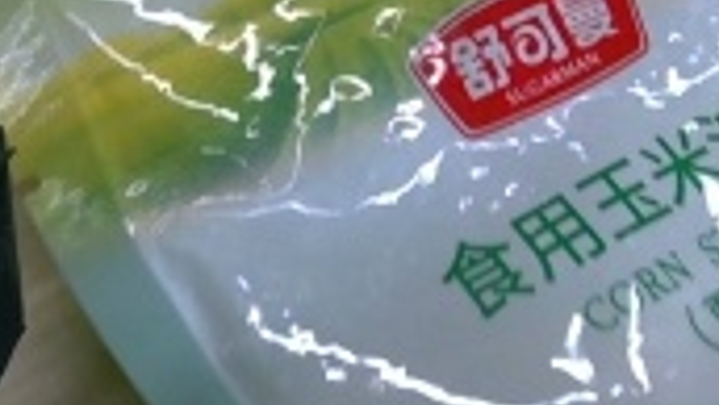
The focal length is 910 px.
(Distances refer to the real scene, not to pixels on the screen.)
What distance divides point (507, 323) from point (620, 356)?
15 mm

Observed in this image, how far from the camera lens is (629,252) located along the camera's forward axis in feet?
0.407

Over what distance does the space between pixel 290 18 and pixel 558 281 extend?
0.165 ft

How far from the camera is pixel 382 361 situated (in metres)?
0.114

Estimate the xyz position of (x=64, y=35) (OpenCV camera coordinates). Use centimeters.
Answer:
(-3.8, -2.1, 11.4)

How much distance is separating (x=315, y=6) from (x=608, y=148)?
0.151 ft

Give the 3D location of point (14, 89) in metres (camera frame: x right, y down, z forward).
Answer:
(-0.040, -0.013, 0.104)

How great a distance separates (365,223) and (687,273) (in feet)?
0.144

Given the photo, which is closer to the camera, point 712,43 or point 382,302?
point 382,302

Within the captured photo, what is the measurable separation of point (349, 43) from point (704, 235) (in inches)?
2.18

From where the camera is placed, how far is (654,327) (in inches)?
4.76

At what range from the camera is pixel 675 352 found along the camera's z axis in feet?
0.394

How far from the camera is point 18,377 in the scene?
121 millimetres

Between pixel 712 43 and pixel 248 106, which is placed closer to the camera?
pixel 248 106

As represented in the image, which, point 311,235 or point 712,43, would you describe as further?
point 712,43

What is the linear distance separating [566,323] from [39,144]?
70 millimetres

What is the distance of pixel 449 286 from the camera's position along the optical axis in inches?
4.68

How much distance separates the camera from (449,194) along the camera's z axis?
0.123 metres

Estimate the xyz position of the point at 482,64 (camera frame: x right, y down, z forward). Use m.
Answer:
(0.017, -0.020, 0.129)

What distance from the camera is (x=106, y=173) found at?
0.111 m

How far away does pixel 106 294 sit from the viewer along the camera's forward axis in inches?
4.36
